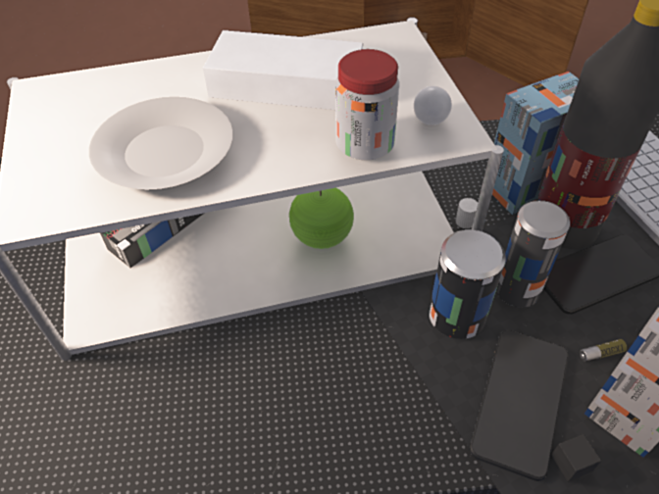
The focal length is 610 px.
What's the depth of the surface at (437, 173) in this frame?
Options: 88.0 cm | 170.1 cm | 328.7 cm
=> 88.0 cm
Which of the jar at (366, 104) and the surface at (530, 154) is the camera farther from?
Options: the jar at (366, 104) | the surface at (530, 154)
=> the surface at (530, 154)
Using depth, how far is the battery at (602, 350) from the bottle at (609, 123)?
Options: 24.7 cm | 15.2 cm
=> 24.7 cm
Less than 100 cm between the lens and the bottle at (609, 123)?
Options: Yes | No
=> Yes
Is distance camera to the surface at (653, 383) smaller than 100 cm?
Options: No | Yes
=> Yes
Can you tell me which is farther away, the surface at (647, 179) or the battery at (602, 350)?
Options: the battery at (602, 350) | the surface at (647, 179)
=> the surface at (647, 179)
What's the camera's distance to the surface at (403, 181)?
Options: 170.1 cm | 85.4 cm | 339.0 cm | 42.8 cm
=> 85.4 cm
